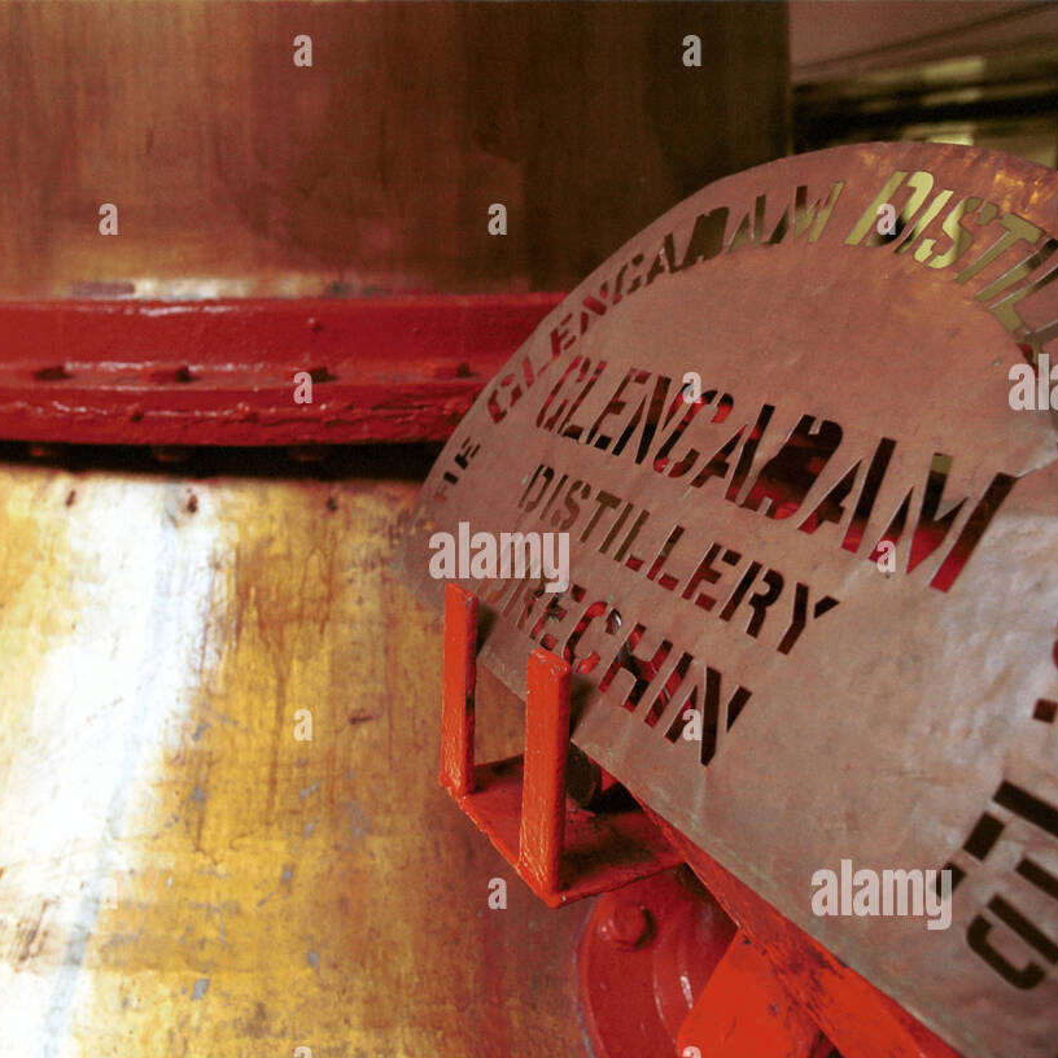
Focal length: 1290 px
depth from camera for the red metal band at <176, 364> Its depth is about 1133 mm.
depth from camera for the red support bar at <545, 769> Its depth is about 744 mm.
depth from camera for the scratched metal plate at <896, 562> Its depth is about 635 mm.
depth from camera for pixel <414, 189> Its depth is about 1111 mm.
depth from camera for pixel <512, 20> Its depth is about 1085 mm.
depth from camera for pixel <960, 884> Its depth is about 565 mm.
